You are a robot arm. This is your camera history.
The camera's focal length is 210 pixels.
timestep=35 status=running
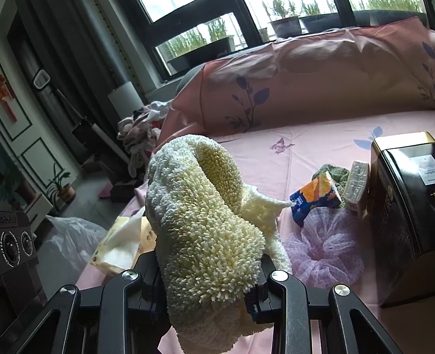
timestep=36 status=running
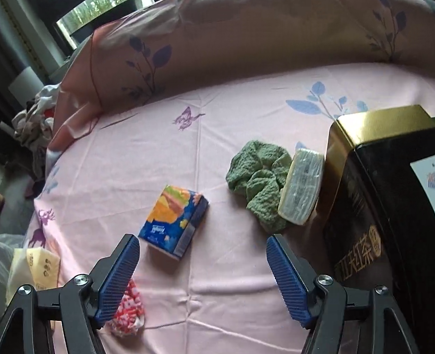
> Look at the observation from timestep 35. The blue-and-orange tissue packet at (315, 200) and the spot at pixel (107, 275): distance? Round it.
39 cm
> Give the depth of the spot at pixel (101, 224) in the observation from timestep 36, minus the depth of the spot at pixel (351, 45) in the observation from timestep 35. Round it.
-14 cm
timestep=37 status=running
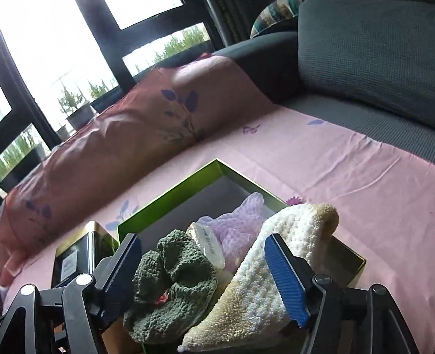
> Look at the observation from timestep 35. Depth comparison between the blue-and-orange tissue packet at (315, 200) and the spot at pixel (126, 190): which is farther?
the spot at pixel (126, 190)
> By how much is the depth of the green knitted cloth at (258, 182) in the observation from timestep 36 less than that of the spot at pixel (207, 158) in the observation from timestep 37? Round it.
29 cm
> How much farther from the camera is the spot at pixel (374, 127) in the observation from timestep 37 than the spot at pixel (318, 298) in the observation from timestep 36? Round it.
33 cm
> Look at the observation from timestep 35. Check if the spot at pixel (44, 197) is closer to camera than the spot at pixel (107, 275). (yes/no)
no
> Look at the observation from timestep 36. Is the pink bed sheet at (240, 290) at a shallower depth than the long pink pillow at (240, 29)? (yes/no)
yes
